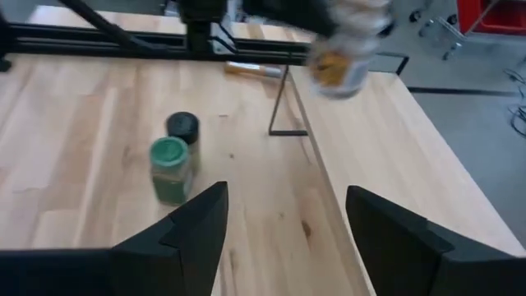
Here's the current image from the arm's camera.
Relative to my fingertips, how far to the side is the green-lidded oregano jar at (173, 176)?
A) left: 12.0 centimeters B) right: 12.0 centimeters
A) left: 12.0 centimeters
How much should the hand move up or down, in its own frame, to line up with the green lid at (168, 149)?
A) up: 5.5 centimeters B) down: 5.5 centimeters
B) down: 5.5 centimeters
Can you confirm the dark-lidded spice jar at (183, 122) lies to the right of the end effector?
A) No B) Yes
A) No
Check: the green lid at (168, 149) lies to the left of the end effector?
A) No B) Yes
B) Yes
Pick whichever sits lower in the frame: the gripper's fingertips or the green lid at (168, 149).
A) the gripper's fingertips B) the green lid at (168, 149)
A) the gripper's fingertips
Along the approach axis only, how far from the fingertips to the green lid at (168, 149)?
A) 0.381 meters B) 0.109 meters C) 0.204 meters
C) 0.204 meters
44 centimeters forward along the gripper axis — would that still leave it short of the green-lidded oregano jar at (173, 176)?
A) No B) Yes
A) No
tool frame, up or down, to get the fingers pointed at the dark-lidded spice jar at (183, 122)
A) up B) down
B) down
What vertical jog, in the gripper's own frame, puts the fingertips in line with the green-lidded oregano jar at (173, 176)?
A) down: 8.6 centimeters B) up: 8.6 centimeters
A) down: 8.6 centimeters
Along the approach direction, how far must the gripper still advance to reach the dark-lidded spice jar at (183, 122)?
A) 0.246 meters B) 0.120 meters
A) 0.246 meters
